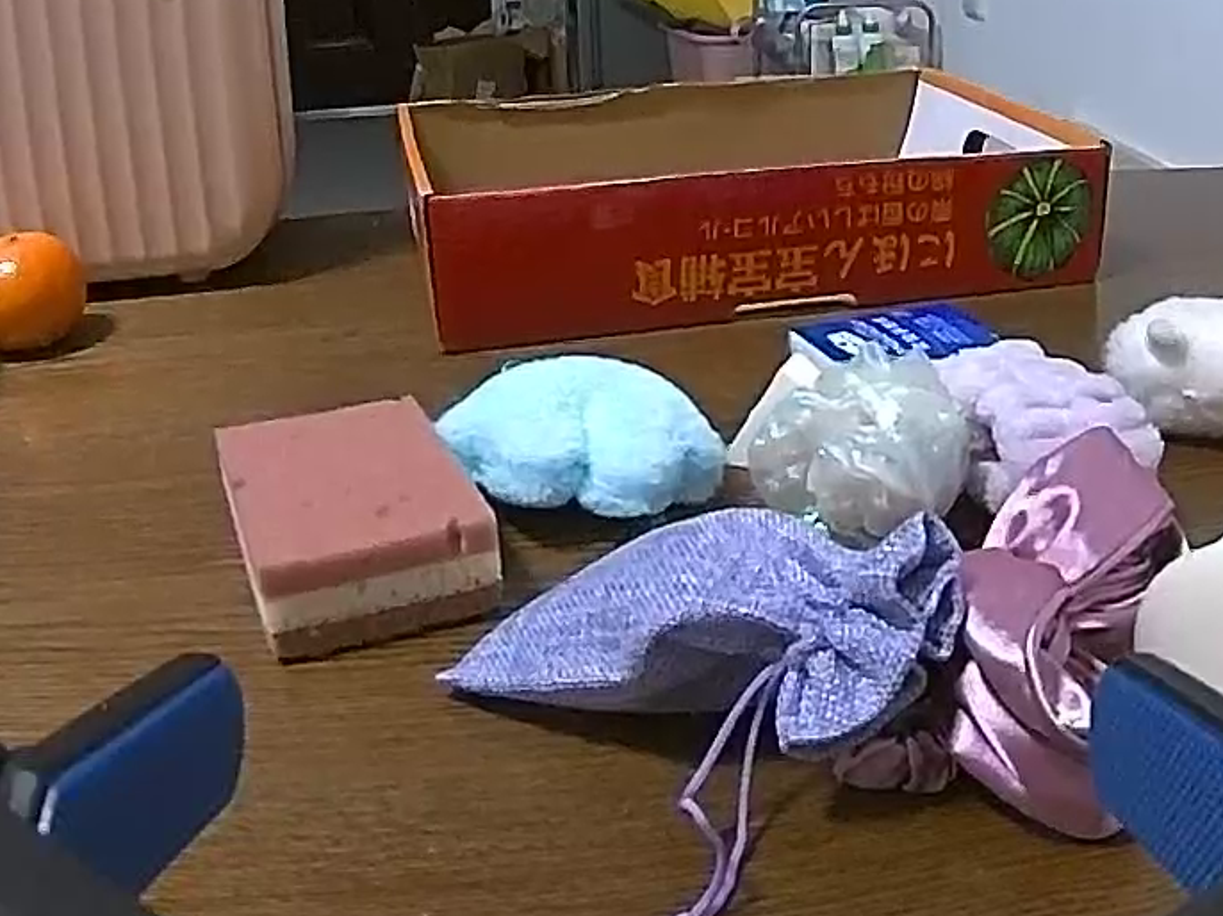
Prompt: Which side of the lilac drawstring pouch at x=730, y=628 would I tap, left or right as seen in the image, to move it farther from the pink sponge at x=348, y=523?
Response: left

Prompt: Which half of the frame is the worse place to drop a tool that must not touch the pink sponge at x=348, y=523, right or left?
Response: left

